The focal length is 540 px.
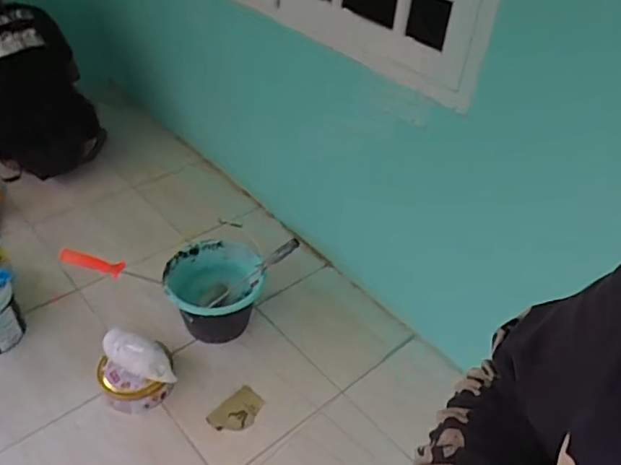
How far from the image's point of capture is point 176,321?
163.9 cm

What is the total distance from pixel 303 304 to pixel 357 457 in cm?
56.6

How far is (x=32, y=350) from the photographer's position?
1566mm

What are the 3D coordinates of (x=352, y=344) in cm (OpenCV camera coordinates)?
(12.9, 34.7, 168.9)

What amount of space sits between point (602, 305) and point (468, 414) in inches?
3.77

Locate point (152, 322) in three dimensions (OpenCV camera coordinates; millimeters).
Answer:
(-482, 273, 1653)

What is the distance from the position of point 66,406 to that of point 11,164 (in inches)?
46.29

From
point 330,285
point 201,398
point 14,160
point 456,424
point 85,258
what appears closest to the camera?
point 456,424

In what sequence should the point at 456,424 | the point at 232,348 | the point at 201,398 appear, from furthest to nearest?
1. the point at 232,348
2. the point at 201,398
3. the point at 456,424

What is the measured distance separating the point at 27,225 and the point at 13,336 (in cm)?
57.6

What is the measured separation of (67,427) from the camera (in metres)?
1.348

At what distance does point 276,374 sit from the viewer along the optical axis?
1.553 metres

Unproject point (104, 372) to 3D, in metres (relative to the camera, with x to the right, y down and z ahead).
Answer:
(-0.544, 0.370, 1.433)

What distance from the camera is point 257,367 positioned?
1549 mm

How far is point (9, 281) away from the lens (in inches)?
59.62

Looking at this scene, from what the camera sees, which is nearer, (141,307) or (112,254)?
(141,307)

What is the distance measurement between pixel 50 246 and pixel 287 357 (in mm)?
1013

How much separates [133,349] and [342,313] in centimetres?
67.3

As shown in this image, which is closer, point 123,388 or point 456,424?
point 456,424

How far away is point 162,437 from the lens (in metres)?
1.335

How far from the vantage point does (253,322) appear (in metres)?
1.677

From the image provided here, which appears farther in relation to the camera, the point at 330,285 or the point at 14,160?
the point at 14,160

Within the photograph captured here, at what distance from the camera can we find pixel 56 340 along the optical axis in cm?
159.2
